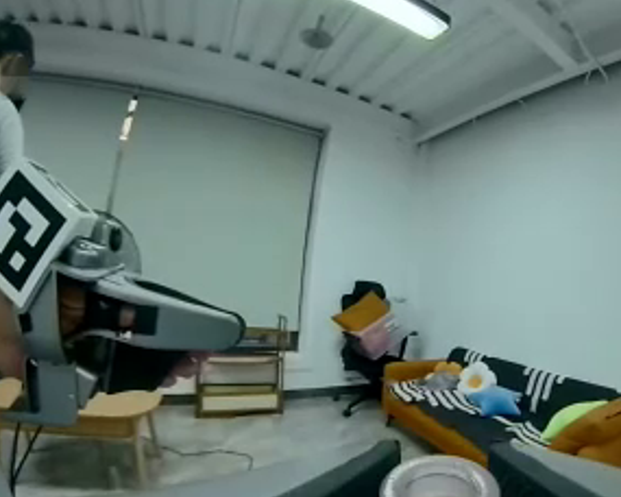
lens-to-pixel x=188, y=423 distance ... 7.5 feet
Euclidean distance pixel x=188, y=423 to pixel x=162, y=360 ... 8.2 feet
pixel x=147, y=190 depth beyond pixel x=515, y=269 ... 2.5 feet
